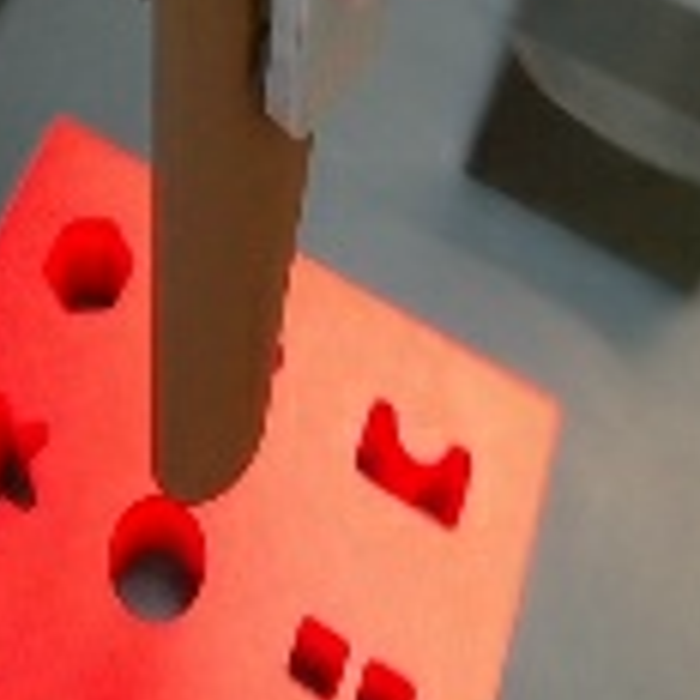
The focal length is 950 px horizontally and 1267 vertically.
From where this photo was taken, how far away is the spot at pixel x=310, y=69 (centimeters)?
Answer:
The depth is 13.3 centimeters.
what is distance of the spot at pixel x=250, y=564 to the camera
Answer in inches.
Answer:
I'd estimate 13.7 inches.
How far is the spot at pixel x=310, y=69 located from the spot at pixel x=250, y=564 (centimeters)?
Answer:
Estimated: 23.3 centimeters.
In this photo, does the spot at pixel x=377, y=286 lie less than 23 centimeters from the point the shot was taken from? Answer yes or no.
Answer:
no
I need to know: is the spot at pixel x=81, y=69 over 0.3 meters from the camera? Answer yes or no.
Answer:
yes
